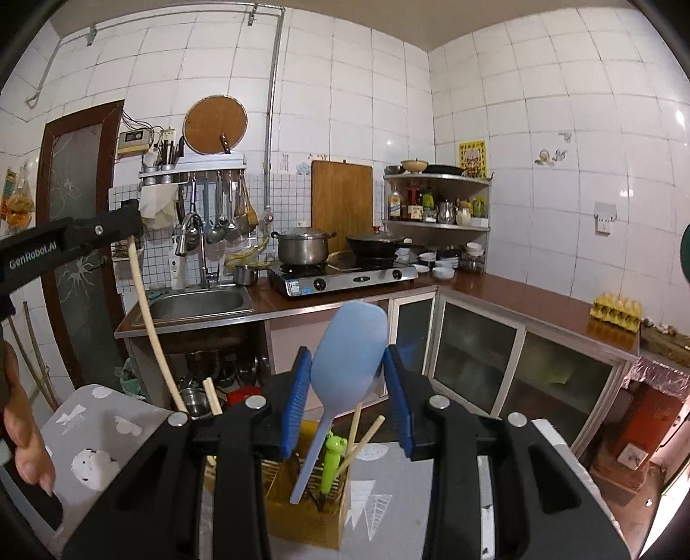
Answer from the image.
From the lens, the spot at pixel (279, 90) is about 4 feet away.
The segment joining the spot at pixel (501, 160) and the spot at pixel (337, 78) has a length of 4 feet.
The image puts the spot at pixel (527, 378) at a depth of 3 feet.
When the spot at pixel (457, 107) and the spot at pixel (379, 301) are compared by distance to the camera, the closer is the spot at pixel (379, 301).
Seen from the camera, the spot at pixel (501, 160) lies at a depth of 5 feet.
